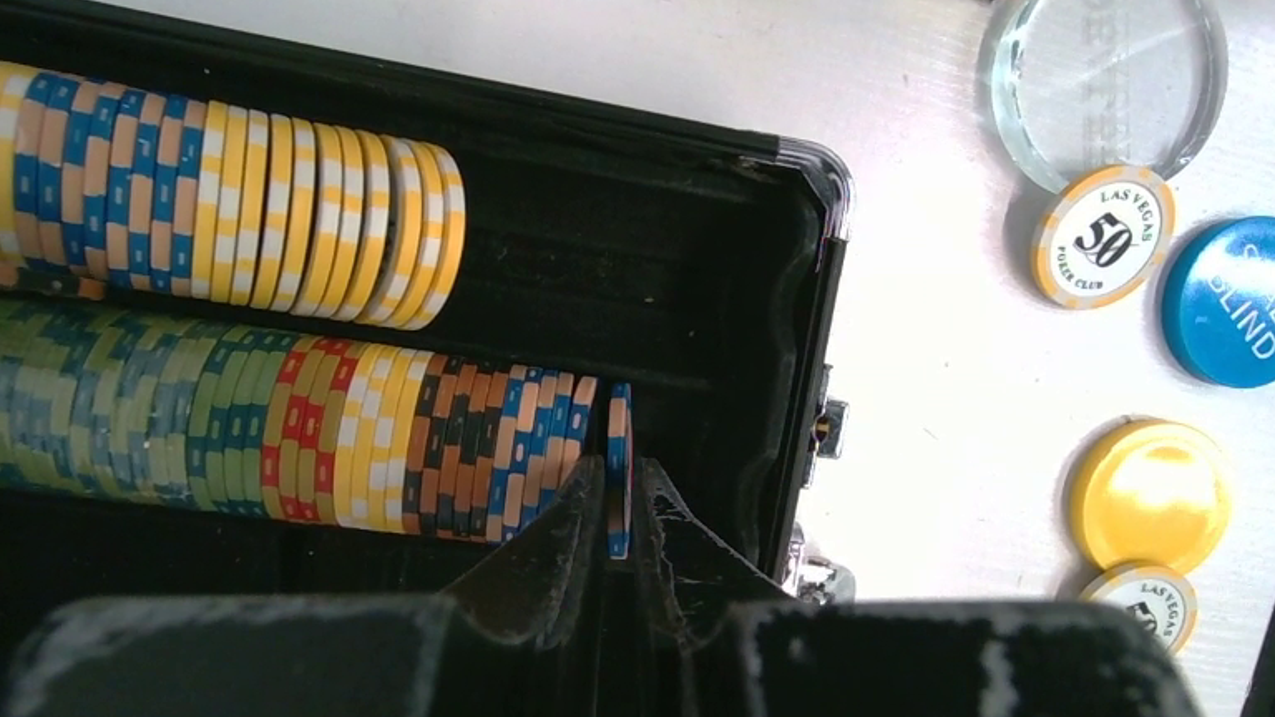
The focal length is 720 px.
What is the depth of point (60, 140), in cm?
12.5
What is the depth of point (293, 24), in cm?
16.8
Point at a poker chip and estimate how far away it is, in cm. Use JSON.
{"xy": [1106, 224], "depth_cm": 19.2}
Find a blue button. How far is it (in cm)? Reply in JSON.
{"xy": [1244, 284], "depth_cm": 20.5}
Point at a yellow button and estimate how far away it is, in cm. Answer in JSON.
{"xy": [1151, 495], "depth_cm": 20.9}
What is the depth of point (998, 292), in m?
0.201
